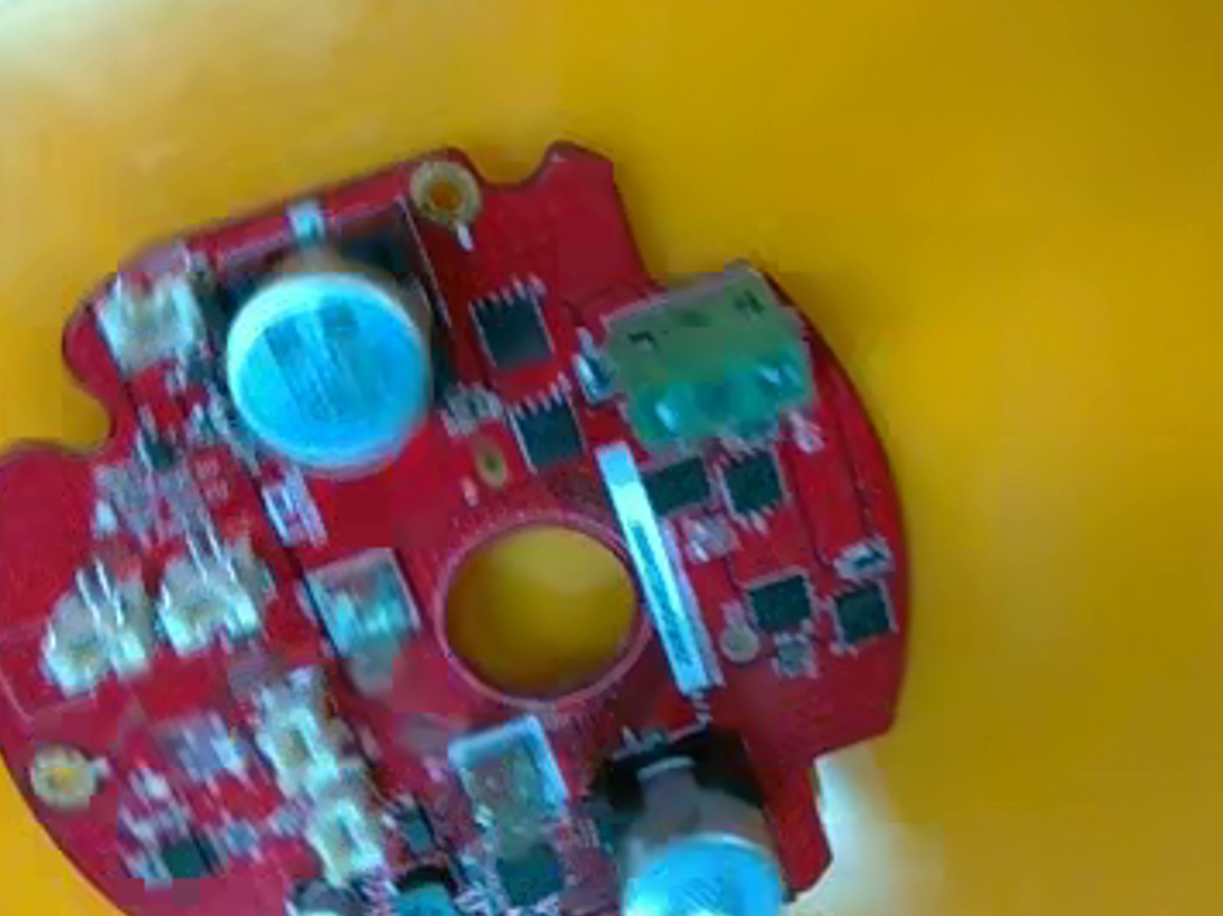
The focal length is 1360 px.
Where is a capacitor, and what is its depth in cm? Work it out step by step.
Position in the image: (335, 363)
Opposite edges: (235, 316), (426, 411)
Apparent size = √((426 - 235)² + (411 - 316)²) = 213 px
True size ≈ 1.6 cm
Distance = focal length · true size / apparent size = 1360 · 1.6 / 213 = 10.2 cm
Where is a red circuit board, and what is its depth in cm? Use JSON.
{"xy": [173, 755], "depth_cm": 13.3}
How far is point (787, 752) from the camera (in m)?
0.144
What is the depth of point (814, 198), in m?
0.127
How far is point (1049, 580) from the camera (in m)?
0.142
